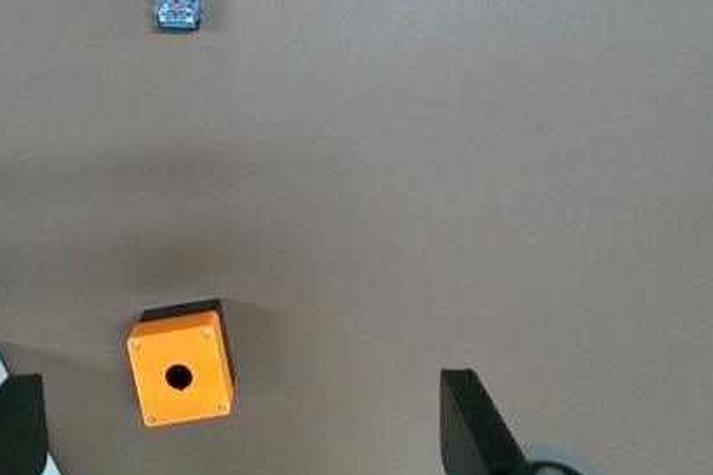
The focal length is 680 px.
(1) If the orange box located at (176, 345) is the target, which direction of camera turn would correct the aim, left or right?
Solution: Left.
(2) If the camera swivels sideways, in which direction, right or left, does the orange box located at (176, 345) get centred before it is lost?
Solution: Left.
